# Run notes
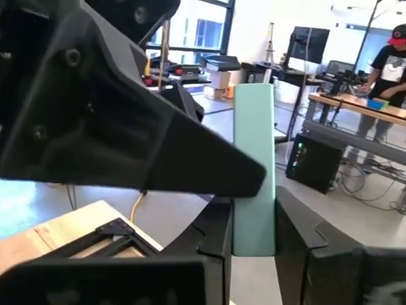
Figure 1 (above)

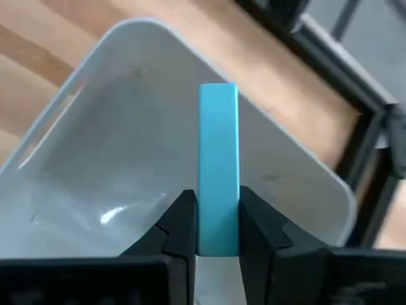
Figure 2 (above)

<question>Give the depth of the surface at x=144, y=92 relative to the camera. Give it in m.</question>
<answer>0.21</answer>
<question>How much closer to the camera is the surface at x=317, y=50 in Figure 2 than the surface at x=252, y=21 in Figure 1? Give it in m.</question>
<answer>4.71</answer>
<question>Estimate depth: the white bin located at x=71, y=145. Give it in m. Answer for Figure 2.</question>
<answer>0.20</answer>
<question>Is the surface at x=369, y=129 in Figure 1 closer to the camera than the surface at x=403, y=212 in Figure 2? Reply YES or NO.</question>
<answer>NO</answer>
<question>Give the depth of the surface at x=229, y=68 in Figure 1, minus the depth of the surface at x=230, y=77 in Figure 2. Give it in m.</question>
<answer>4.50</answer>
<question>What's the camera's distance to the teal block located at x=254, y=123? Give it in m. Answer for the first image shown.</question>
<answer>0.10</answer>
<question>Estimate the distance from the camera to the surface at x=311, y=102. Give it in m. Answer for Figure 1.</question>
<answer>3.04</answer>
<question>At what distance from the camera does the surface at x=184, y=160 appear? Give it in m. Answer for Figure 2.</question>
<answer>0.23</answer>
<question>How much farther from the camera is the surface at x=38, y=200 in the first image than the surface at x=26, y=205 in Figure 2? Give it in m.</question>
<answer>1.98</answer>
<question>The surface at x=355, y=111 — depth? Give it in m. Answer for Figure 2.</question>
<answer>0.31</answer>
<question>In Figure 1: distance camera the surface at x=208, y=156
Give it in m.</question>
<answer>0.09</answer>
